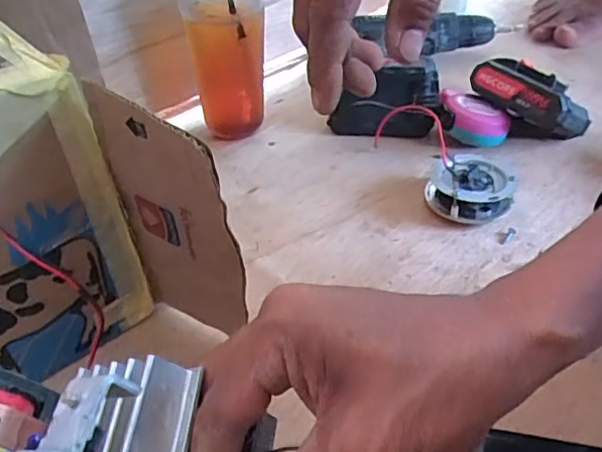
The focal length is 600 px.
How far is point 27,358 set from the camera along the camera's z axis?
387 mm

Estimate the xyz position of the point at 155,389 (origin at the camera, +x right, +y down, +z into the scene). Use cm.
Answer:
(-5.6, 6.4, 23.7)

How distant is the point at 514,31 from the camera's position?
71.1 centimetres

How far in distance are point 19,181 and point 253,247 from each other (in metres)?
0.203

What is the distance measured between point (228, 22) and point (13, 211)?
0.284 meters

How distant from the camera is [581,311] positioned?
0.223 meters

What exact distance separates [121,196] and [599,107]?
0.508m

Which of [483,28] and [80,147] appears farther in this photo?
[483,28]

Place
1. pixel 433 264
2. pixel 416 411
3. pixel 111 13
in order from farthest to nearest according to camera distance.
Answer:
1. pixel 111 13
2. pixel 433 264
3. pixel 416 411

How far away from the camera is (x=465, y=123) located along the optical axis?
22.00 inches

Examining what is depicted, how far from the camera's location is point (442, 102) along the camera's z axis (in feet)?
1.910

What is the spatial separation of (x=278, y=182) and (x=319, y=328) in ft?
1.180

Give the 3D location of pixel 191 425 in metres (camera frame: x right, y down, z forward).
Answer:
(-0.042, 0.076, 0.234)

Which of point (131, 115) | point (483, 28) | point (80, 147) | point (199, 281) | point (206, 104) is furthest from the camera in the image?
point (483, 28)

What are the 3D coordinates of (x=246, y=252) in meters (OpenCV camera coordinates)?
(-0.044, 0.021, 0.485)

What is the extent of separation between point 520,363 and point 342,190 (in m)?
0.344

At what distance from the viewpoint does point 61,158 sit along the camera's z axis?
336 millimetres

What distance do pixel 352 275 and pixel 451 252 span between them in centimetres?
8.1

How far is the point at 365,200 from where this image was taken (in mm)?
532

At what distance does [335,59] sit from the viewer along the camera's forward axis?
0.306 meters

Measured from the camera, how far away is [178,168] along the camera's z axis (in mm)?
320

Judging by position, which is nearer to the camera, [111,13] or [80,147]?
[80,147]

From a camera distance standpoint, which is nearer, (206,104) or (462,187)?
(462,187)
